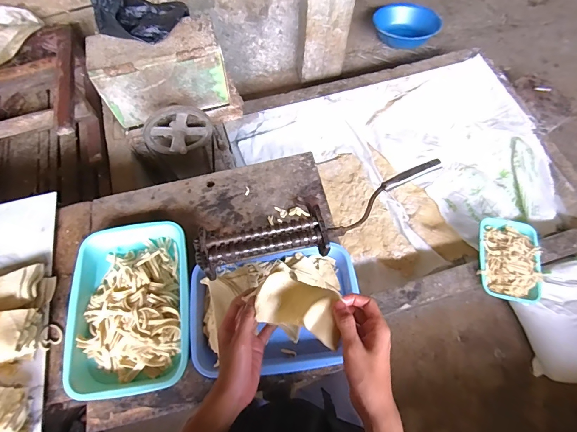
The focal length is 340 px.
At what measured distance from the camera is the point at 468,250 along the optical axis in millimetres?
1552

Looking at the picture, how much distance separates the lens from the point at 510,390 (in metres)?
1.397

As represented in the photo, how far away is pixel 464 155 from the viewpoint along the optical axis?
1752 mm

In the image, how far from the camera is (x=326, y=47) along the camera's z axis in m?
1.761

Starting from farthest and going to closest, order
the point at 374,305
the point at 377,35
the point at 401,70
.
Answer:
the point at 377,35 > the point at 401,70 > the point at 374,305

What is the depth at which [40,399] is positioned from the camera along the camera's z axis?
1.979ft

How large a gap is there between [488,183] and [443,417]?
105.9 centimetres

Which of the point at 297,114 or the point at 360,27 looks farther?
the point at 360,27

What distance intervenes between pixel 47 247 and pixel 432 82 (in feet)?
5.987

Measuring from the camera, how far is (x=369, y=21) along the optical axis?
7.245 feet

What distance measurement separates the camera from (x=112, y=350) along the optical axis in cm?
61.3

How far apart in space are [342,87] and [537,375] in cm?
152.3

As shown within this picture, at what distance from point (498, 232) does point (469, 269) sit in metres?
0.199

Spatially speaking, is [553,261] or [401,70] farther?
[401,70]

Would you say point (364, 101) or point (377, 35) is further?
point (377, 35)

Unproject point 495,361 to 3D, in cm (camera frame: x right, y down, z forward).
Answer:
(84.6, 59.2, 143.1)

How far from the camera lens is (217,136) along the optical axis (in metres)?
1.140

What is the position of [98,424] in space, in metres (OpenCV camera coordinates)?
(-0.331, 0.361, 0.596)

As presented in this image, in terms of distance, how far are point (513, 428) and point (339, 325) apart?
140.5cm

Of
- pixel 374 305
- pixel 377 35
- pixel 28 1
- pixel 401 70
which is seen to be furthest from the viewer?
pixel 377 35

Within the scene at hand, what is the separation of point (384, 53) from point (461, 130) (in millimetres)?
697

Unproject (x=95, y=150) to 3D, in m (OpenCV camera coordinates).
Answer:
(-0.722, -0.249, 1.241)

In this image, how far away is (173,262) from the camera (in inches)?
27.32
